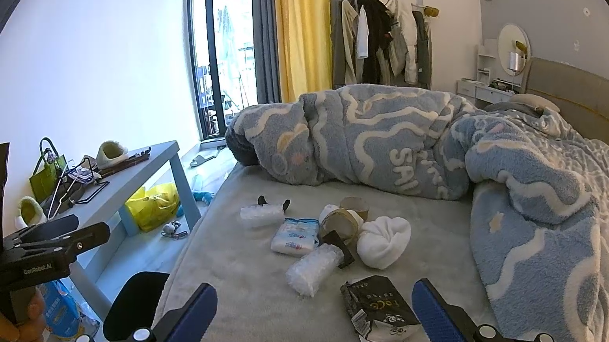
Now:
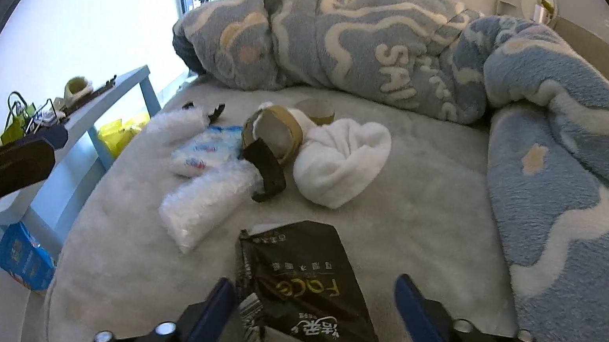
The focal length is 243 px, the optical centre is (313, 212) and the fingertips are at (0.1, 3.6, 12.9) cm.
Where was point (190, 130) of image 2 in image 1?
[274, 221]
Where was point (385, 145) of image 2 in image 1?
[408, 231]
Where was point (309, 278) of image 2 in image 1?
[384, 300]
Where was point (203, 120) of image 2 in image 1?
[283, 213]
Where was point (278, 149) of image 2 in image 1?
[345, 236]
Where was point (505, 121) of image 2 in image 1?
[480, 196]
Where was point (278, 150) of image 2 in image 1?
[344, 236]
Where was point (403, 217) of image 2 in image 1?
[420, 270]
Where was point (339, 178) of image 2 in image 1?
[387, 252]
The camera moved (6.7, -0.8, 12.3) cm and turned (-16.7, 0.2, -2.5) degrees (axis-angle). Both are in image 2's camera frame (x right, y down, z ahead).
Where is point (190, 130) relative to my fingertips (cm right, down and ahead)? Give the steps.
Same point in image 1: (274, 221)
Lens distortion: too large to triangulate
Depth by eye ≈ 21.0 cm
Right of the camera ≈ -12.3 cm
Down from the camera ≈ -8.2 cm
From the fingertips = (right, down, depth) - fingertips = (-12.3, -8.2, 21.0) - (0.1, 3.6, 12.9) = (-12.4, -11.8, 8.1) cm
Between the fingers? no
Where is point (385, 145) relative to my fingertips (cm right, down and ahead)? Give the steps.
Same point in image 1: (408, 231)
Lens distortion: too large to triangulate
Depth by eye ≈ 15.3 cm
Right of the camera ≈ 4.8 cm
Down from the camera ≈ -4.5 cm
From the fingertips = (right, down, depth) - fingertips = (4.8, -4.5, 15.3) - (0.1, 3.6, 12.9) = (4.7, -8.1, 2.4) cm
Between the fingers? no
